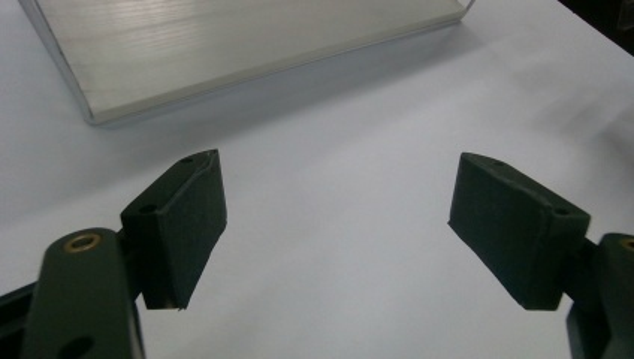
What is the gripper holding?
The gripper isn't holding anything.
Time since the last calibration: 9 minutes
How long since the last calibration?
9 minutes
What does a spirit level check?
Whether a surface is level
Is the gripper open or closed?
The gripper is open.
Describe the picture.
Two dark gripper fingers reach over a plain white surface, with a pale, flat rectangular board at the top.
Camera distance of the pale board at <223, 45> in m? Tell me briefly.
The pale board at <223, 45> lies at roughly 0.252 m from the camera.
